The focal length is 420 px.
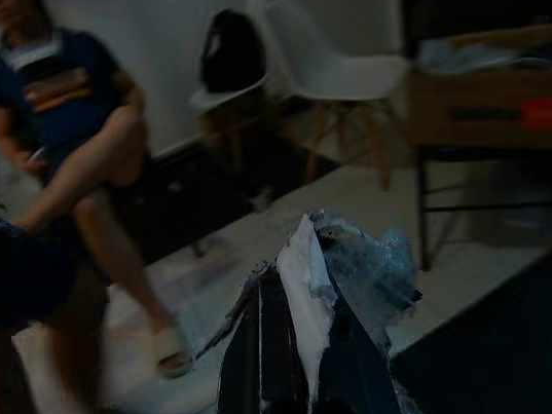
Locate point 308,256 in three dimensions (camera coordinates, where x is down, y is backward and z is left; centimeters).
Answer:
(1.1, -9.1, -0.7)

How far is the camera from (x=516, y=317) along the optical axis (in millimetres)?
962

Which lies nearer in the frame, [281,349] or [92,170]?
[281,349]

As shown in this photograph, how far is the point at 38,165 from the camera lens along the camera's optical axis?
1238 mm

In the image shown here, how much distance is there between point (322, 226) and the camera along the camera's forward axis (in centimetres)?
11.0

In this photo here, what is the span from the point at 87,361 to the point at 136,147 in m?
0.540

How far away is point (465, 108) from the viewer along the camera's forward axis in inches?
36.06

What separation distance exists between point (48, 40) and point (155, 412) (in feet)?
3.665

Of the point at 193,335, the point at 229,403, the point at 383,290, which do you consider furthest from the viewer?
the point at 193,335

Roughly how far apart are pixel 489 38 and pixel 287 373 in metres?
1.184

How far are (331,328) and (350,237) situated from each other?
40 millimetres

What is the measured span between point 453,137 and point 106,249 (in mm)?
891

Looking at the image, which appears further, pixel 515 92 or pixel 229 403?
pixel 515 92

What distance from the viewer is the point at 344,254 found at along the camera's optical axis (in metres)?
0.111

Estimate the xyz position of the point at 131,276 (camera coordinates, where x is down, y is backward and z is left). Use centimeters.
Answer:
(19.2, -112.9, 39.9)

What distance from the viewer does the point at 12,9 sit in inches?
46.76

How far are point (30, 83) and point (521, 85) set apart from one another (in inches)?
51.82

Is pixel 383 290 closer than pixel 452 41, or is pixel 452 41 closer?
pixel 383 290

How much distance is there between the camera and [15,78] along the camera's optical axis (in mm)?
1262

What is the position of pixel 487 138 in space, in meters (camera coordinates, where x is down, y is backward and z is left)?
(-0.149, -0.927, -0.457)

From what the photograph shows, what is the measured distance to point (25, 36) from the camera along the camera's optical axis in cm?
126.3

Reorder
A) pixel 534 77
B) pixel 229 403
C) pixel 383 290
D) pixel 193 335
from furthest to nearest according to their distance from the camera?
1. pixel 193 335
2. pixel 534 77
3. pixel 383 290
4. pixel 229 403

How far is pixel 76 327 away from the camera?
86.4cm
